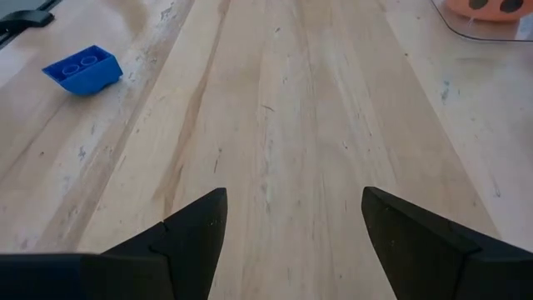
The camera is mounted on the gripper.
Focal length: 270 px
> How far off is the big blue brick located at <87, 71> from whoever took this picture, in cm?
around 22.0 centimeters
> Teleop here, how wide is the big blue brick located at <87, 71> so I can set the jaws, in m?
around 0.046 meters
